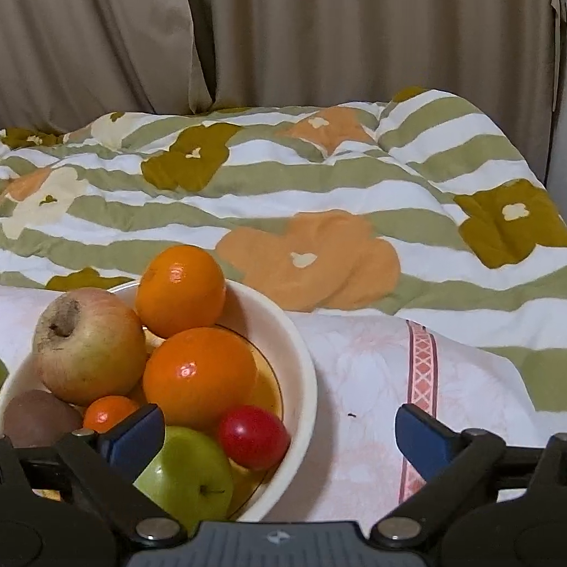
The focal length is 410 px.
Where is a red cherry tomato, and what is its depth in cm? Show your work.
Location: (250, 434)
Edge pixels: (221, 422), (284, 454)
Size in pixels = √((284 − 221)² + (454 − 422)²) = 71 px
True size ≈ 3.2 cm
Depth = focal length × true size ÷ size in pixels = 410 × 3.2 ÷ 71 = 18.5 cm
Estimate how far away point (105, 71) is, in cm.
112.4
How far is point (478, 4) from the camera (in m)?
0.787
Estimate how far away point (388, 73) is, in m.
1.028
